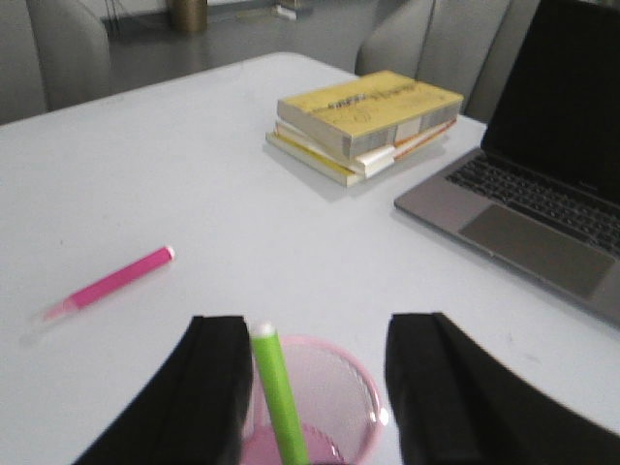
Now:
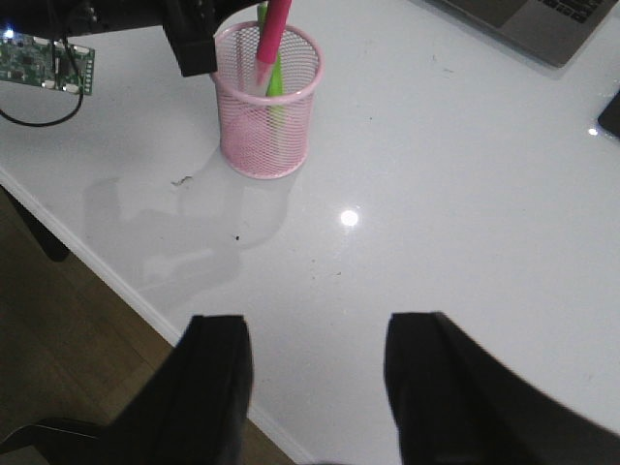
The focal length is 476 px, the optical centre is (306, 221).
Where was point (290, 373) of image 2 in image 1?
out of view
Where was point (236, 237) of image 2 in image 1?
out of view
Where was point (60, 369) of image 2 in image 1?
out of view
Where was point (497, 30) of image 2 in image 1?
[587, 304]
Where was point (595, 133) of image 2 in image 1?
out of view
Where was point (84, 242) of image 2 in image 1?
out of view
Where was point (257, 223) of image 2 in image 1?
out of view
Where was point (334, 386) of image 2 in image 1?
out of view
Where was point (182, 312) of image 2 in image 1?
out of view
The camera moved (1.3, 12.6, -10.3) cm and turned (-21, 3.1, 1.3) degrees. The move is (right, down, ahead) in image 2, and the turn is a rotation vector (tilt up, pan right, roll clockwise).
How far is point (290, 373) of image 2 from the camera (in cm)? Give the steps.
Same point in image 1: out of view, so can't triangulate
Estimated depth ≈ 34.1 cm
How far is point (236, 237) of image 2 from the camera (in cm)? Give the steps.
Same point in image 1: out of view, so can't triangulate
Estimated depth ≈ 39.4 cm
